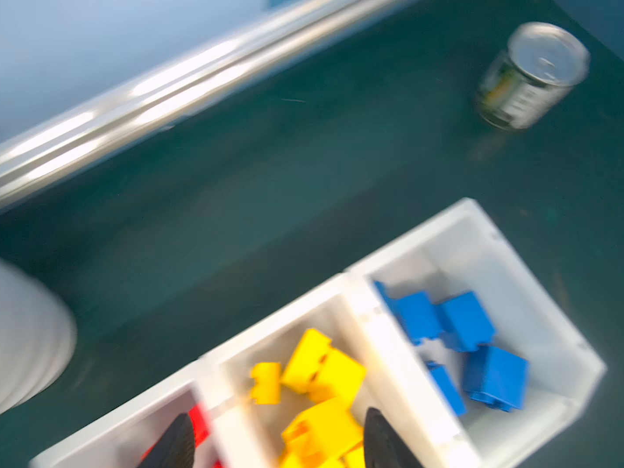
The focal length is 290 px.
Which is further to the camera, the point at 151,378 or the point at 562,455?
the point at 562,455

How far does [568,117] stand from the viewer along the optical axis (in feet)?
1.314

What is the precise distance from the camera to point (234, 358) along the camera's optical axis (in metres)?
0.200

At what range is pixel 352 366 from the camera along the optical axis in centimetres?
24.4

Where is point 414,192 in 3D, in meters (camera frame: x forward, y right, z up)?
(0.345, 0.110, 0.041)

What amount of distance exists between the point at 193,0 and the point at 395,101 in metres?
0.246

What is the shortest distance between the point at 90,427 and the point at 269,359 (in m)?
0.142

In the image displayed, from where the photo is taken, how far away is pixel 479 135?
37.9cm

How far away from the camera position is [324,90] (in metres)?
0.380

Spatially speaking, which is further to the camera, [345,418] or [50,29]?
[50,29]

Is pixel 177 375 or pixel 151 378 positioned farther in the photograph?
pixel 151 378

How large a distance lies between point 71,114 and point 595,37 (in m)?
0.628

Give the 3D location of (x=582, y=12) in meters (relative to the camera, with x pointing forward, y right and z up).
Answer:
(0.468, 0.359, 0.279)

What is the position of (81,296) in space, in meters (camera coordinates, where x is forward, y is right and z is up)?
(0.267, -0.233, -0.058)

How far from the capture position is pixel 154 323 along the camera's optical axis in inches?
10.50

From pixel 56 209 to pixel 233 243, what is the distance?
0.201m

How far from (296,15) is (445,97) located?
20.5cm

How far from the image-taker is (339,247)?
314 mm

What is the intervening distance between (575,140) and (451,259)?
0.779 feet

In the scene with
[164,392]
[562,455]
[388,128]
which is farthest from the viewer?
[388,128]

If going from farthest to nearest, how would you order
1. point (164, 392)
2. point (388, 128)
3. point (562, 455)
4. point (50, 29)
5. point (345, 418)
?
point (388, 128) → point (562, 455) → point (50, 29) → point (345, 418) → point (164, 392)

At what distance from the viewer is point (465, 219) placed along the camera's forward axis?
0.832ft

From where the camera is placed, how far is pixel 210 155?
0.334 metres
